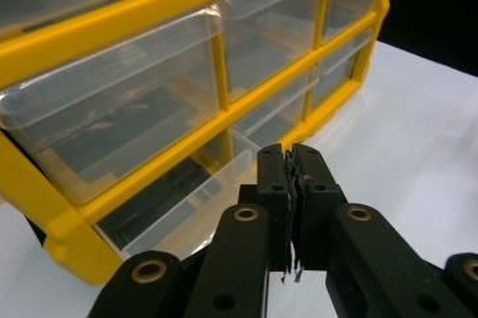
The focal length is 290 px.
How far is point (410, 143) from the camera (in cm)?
36.2
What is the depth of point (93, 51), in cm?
12.2
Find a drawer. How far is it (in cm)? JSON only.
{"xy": [96, 115], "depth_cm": 14.4}
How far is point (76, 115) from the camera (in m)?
0.136
